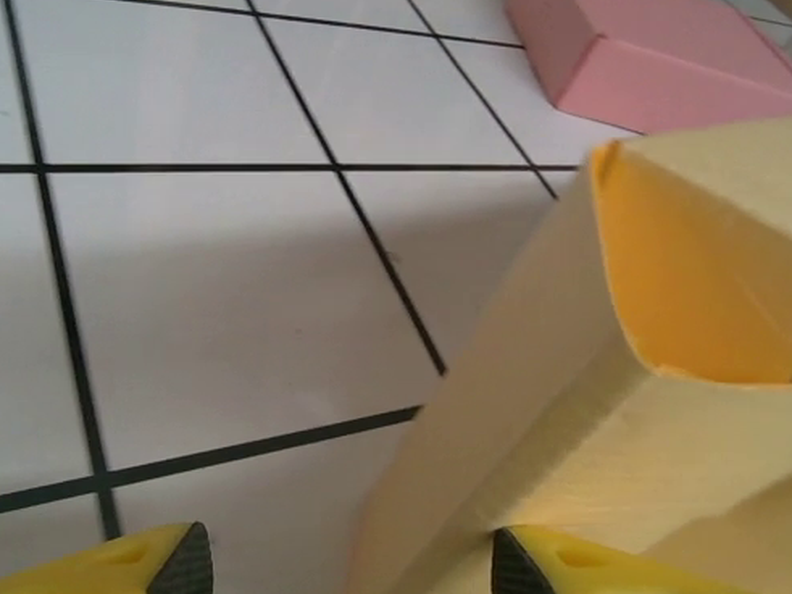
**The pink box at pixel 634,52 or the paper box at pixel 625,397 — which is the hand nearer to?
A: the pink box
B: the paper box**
B

